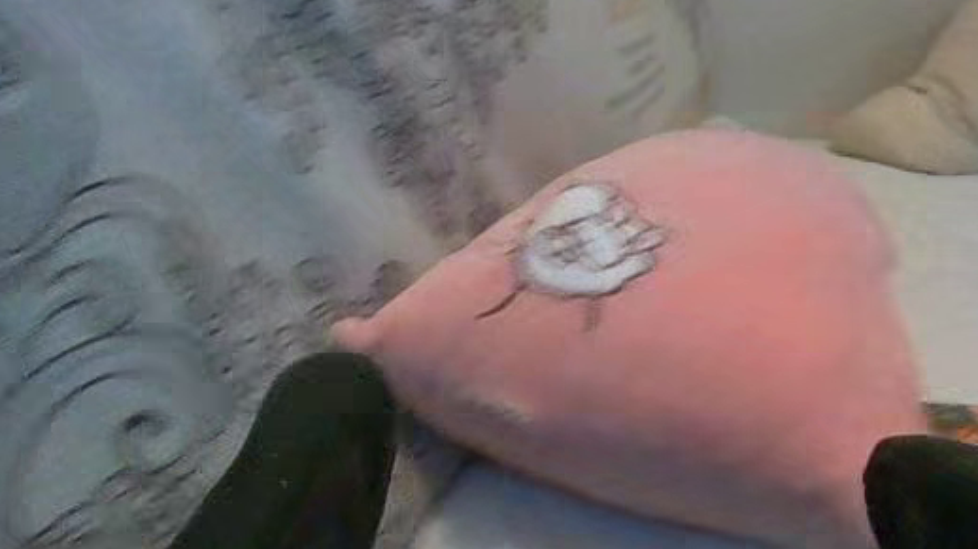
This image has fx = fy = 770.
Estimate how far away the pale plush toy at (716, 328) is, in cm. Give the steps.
True size ≈ 23.3 cm
Opposite edges: (443, 264), (915, 375)
Size in pixels = √((915 − 443)² + (375 − 264)²) = 485 px
Distance = focal length × true size ÷ size in pixels = 770 × 23.3 ÷ 485 = 37.0 cm
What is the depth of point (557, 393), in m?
0.343
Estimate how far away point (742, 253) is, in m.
0.377
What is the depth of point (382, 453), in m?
0.095
